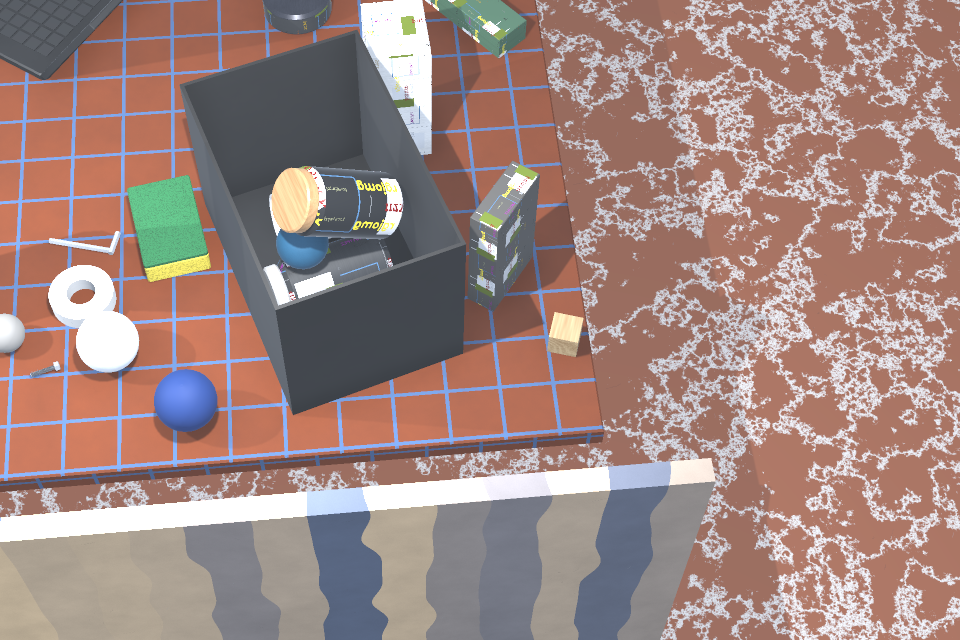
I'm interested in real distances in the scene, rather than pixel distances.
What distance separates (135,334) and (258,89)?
29.6 cm

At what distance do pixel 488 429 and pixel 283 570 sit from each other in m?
0.47

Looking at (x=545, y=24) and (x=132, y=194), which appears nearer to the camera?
(x=132, y=194)

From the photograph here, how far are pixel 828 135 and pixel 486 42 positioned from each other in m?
0.99

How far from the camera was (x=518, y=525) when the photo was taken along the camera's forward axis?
4.163ft

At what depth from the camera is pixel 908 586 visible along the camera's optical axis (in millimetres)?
2359

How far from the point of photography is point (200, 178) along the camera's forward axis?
182.1 cm

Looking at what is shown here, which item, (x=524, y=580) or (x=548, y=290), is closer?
(x=524, y=580)

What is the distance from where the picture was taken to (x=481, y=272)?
175.4 cm

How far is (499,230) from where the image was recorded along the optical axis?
1672 millimetres

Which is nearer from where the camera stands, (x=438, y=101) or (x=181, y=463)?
(x=181, y=463)

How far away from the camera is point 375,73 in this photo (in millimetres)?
1700

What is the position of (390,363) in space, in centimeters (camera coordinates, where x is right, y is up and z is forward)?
(-9.7, -4.7, 173.1)

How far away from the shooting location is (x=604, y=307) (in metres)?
2.59

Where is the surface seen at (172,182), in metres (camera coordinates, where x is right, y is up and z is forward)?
(-0.354, 0.158, 1.848)

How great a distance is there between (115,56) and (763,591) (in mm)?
1186

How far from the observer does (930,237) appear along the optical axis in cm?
267.8
